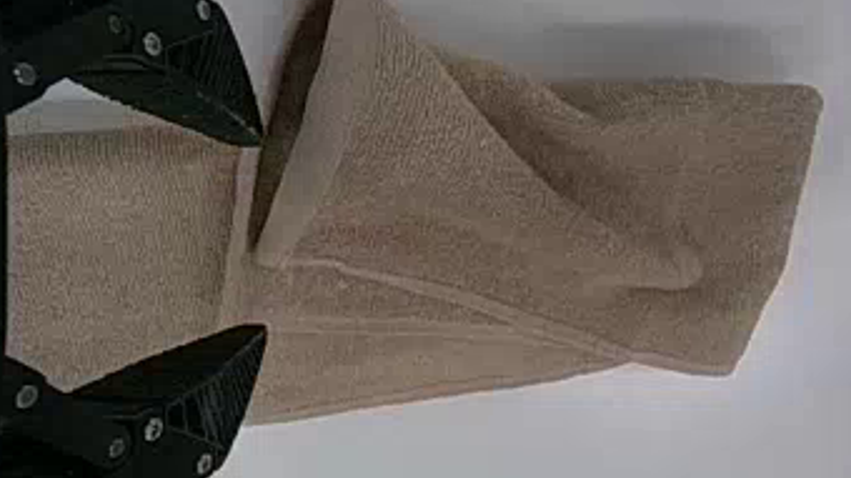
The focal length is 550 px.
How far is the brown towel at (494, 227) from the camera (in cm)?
26.1
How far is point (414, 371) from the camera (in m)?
0.294
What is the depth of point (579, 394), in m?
0.345
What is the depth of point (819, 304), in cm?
35.9
